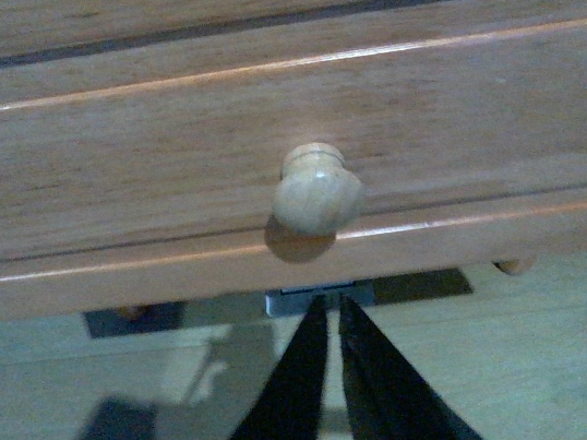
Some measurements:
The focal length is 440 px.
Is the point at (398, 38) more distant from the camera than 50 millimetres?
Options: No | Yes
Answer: Yes
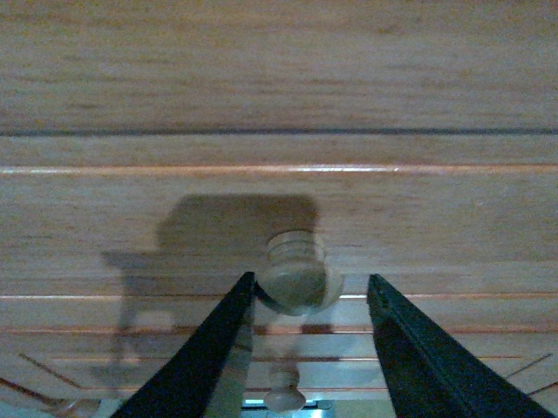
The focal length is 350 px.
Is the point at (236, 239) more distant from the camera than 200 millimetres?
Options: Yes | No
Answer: No
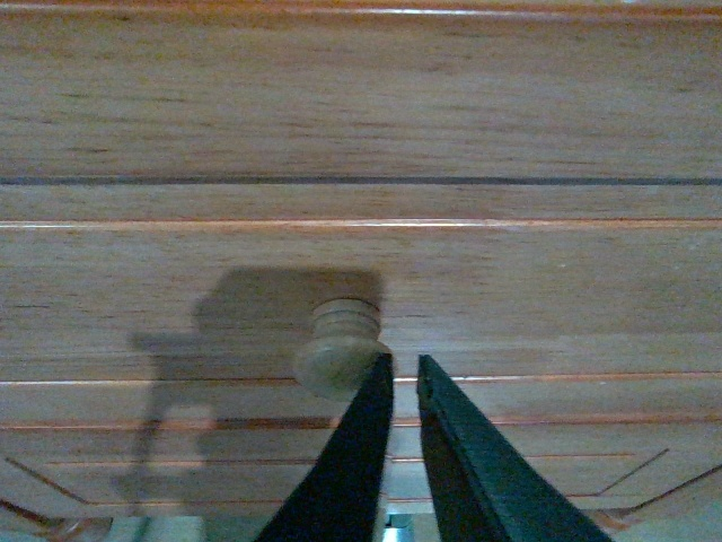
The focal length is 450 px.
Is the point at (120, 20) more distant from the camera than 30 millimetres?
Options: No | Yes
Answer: Yes
